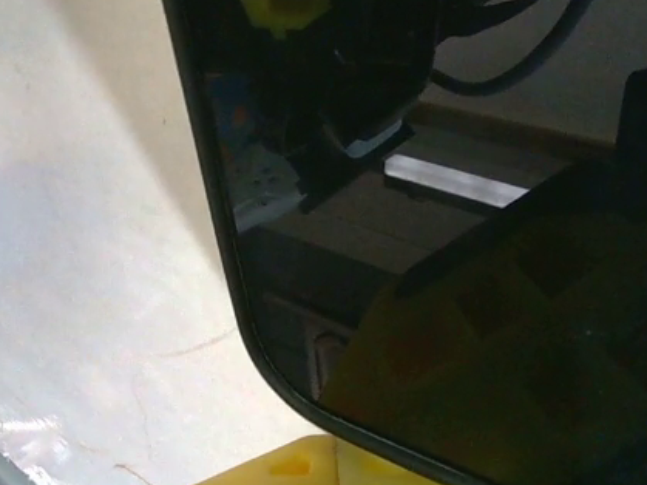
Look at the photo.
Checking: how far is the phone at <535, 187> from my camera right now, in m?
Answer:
It's about 0.059 metres away.
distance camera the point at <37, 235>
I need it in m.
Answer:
Close to 0.134 metres.
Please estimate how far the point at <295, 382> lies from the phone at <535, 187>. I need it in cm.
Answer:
It comes to 4.9 centimetres.
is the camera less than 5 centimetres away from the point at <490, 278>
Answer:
Nope
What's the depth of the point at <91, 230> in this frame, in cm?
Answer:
It's roughly 11.7 centimetres from the lens.
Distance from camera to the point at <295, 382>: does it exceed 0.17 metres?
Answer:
Nope
